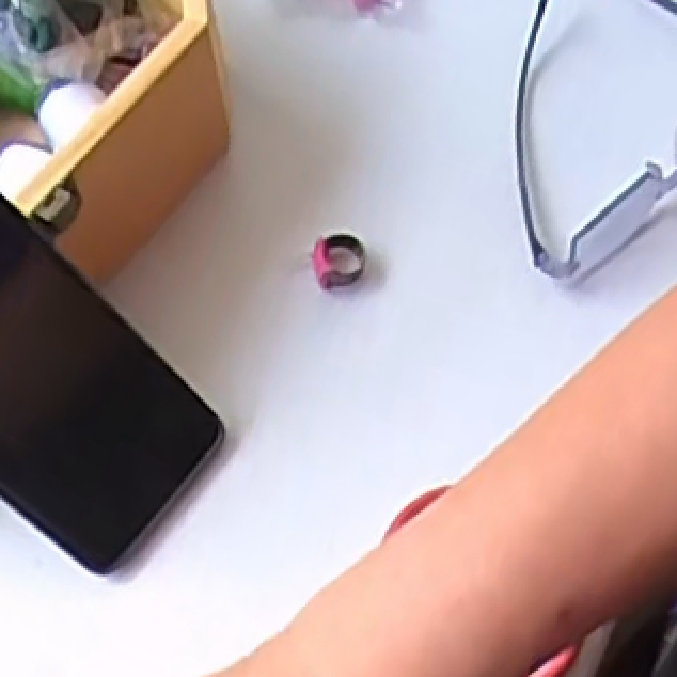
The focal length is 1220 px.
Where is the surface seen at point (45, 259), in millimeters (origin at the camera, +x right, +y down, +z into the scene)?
(-102, -27, 427)

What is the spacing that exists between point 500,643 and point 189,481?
209 mm

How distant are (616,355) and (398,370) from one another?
0.195 metres

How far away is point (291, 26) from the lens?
56.3cm

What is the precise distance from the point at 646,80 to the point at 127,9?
0.234 metres

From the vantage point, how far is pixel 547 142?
0.556 meters

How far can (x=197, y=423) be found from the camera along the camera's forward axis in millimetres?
475

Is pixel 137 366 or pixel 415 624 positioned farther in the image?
pixel 137 366

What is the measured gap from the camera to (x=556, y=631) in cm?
30.9

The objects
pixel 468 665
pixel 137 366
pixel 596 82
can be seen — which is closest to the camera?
pixel 468 665

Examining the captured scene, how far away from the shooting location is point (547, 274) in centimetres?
50.0

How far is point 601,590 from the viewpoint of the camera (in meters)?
0.308

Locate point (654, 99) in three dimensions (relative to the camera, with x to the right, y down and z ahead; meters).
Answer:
(0.145, -0.110, 0.557)

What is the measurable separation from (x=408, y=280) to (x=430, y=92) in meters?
0.091

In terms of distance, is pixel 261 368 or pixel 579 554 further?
pixel 261 368

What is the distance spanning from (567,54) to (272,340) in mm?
196

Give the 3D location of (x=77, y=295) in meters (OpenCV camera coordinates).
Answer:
(-0.093, -0.015, 0.439)

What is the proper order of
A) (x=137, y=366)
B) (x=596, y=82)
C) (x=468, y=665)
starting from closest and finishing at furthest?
(x=468, y=665), (x=137, y=366), (x=596, y=82)

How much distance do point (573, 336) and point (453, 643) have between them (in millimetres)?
238

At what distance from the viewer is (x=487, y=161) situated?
0.537 m

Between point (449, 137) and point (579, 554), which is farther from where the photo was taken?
point (449, 137)

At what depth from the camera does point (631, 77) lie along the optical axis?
562 millimetres

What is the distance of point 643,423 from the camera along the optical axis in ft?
1.013
